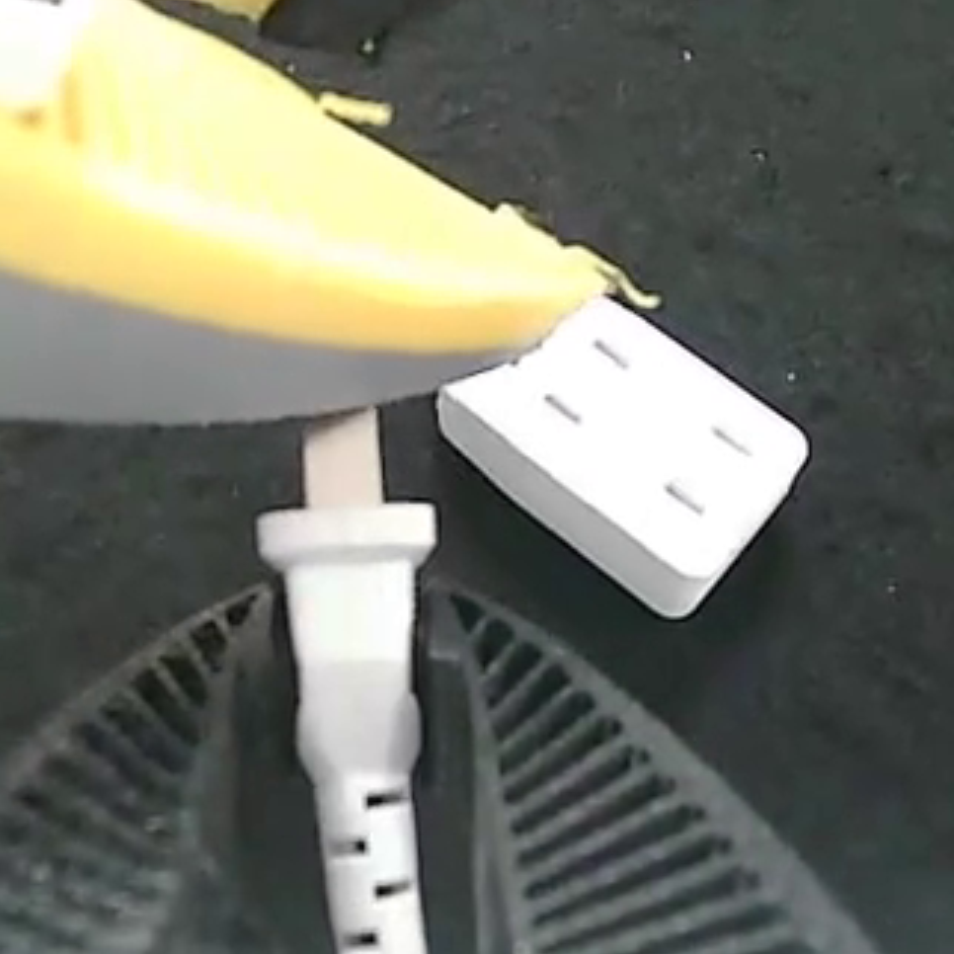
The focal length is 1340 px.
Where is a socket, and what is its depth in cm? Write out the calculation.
Position in the image: (632, 454)
Endpoints: (549, 526), (686, 351)
Size in the image = sqrt((686 - 549)**2 + (526 - 351)**2) = 222 px
Real size ~ 3.2 cm
Distance = focal length * real size / size in the image = 1340 * 3.2 / 222 = 19.3 cm
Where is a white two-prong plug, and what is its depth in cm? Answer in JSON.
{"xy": [351, 703], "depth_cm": 11.7}
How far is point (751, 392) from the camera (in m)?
0.212
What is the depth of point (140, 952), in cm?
8.2
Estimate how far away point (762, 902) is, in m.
0.085
